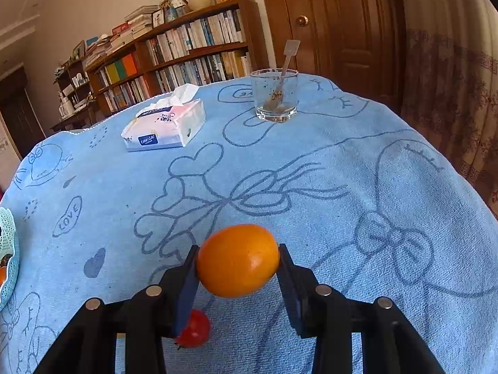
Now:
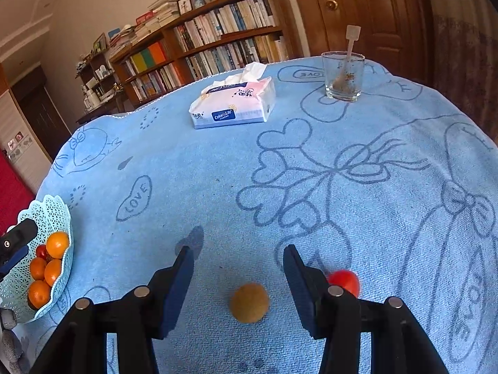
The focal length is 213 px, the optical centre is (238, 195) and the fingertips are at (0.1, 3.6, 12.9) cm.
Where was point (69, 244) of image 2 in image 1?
[13, 254]
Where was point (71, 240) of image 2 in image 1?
[16, 251]
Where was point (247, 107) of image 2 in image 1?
[167, 133]
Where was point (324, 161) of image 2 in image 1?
[221, 190]
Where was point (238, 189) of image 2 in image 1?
[138, 215]
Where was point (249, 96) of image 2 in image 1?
[169, 121]
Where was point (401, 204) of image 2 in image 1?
[293, 241]
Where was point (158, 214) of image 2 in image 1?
[79, 234]
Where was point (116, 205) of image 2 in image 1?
[55, 221]
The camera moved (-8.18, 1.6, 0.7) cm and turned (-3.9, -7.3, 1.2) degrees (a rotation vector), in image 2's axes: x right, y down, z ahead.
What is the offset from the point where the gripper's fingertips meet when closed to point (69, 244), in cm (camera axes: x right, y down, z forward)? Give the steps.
Same point in image 1: (13, 254)
Lens distortion: too large to triangulate
Depth by eye ~ 20.8 cm
Right of the camera ~ -22.3 cm
Down from the camera ~ 6.4 cm
From the fingertips = (right, down, depth) - fingertips = (-22.3, 6.4, 20.8) - (0.1, 3.6, 12.9) = (-22.4, 2.8, 7.9) cm
Is that point where the fingertips would close? no
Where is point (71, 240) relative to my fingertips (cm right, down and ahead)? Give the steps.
Same point in image 1: (16, 251)
Lens distortion: too large to triangulate
Depth by eye ~ 20.8 cm
Right of the camera ~ -21.6 cm
Down from the camera ~ 5.8 cm
From the fingertips = (right, down, depth) - fingertips = (-21.6, 5.8, 20.8) - (0.1, 3.6, 12.9) = (-21.7, 2.2, 7.9) cm
Is that point where the fingertips would close? no
